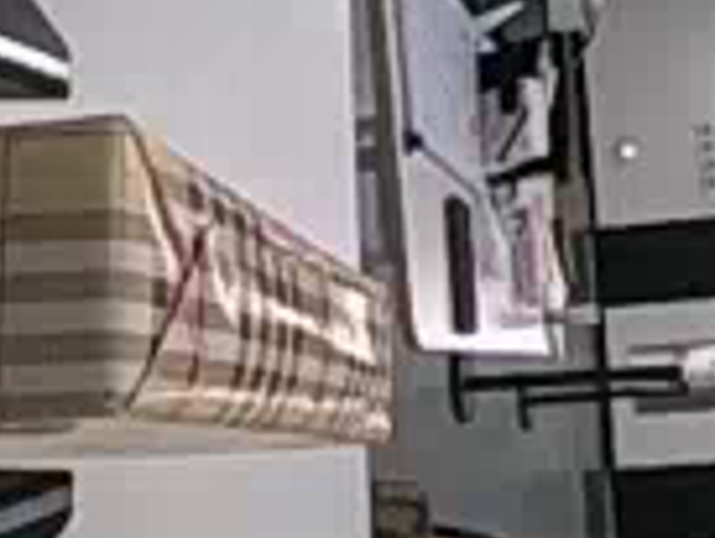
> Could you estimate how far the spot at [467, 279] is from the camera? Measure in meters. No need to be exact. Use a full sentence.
The range from the camera to the spot at [467, 279] is 1.33 meters.
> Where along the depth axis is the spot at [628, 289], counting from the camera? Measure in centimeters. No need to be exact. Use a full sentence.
The spot at [628, 289] sits 923 centimeters from the camera.
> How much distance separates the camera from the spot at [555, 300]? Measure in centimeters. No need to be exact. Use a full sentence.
The camera is separated from the spot at [555, 300] by 187 centimeters.
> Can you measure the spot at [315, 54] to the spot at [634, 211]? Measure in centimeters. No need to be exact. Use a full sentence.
The segment joining the spot at [315, 54] and the spot at [634, 211] has a length of 881 centimeters.
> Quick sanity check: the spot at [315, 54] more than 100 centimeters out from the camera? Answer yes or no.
No
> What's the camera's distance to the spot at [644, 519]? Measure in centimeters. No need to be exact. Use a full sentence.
Relative to the camera, the spot at [644, 519] sits at a depth of 920 centimeters.
